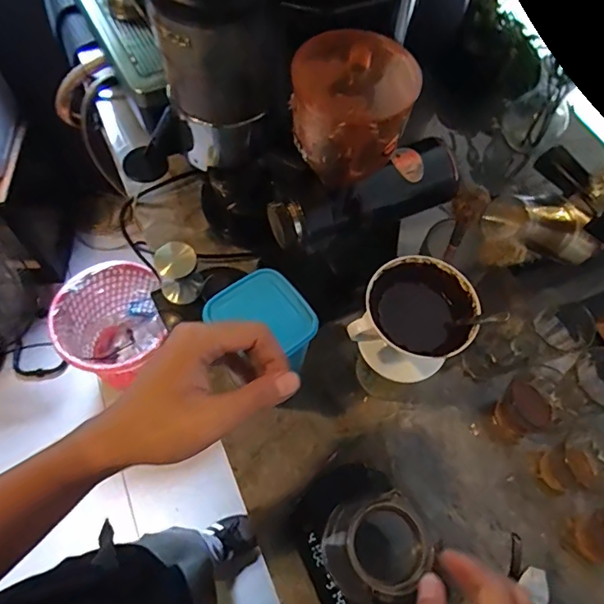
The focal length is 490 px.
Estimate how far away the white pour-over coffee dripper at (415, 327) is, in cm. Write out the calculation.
Edge pixels: (362, 358), (465, 275)
Physical size ≈ 14.5 cm
Size in the image = √((465 − 362)² + (358 − 275)²) = 132 px
Depth = focal length × physical size / size in the image = 490 × 14.5 / 132 = 53.8 cm
